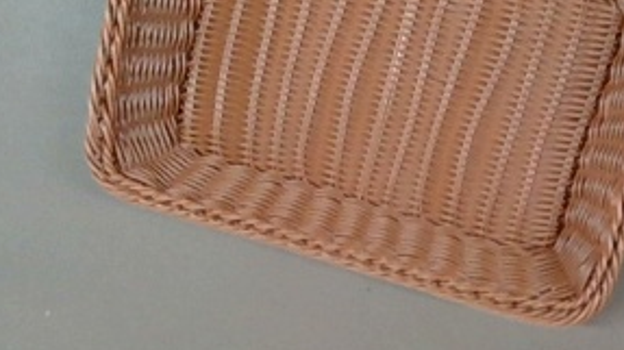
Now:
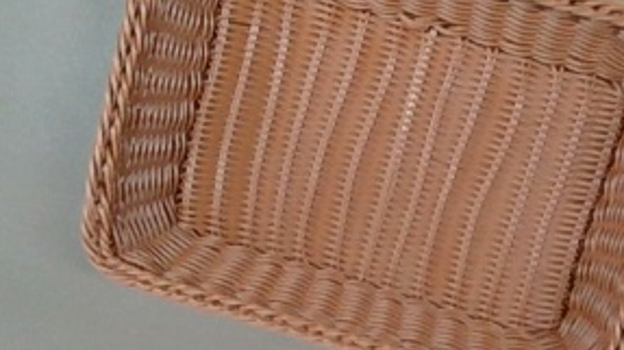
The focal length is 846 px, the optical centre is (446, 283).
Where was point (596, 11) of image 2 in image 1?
out of view
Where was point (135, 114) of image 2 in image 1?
[135, 32]
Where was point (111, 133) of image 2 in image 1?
[112, 51]
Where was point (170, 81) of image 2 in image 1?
[169, 0]
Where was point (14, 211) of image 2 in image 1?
[19, 133]
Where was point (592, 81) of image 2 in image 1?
out of view
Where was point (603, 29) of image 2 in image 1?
out of view
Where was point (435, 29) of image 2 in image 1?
out of view
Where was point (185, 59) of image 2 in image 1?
out of view
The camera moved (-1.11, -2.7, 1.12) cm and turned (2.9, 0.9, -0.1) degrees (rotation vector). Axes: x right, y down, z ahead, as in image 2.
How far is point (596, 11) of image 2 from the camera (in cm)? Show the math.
In image 1: out of view, so can't triangulate
Depth ≈ 48.5 cm
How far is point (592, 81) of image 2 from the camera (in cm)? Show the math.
In image 1: out of view, so can't triangulate
Depth ≈ 54.6 cm
